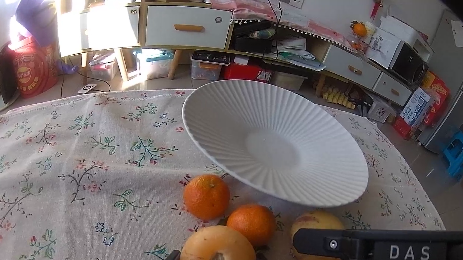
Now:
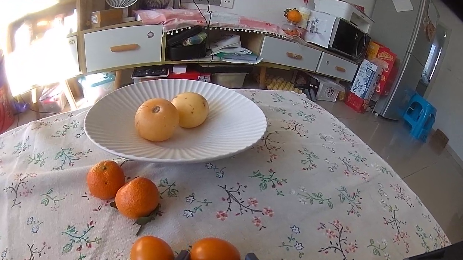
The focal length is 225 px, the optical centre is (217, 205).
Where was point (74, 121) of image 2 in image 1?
[150, 105]
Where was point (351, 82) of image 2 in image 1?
[402, 107]
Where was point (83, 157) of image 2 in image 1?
[168, 155]
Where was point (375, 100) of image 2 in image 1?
[421, 129]
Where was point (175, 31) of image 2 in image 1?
[244, 21]
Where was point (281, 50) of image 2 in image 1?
[344, 62]
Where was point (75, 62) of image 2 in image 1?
[134, 33]
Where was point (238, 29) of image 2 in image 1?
[307, 32]
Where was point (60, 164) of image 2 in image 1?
[137, 158]
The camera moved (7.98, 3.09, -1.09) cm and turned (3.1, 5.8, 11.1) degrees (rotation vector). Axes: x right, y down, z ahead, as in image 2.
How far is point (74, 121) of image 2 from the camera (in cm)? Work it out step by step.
Same point in image 1: (150, 105)
Lens distortion: too large to triangulate
Depth ≈ 27.8 cm
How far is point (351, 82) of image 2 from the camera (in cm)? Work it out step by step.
Same point in image 1: (402, 107)
Lens distortion: too large to triangulate
Depth ≈ 140.1 cm
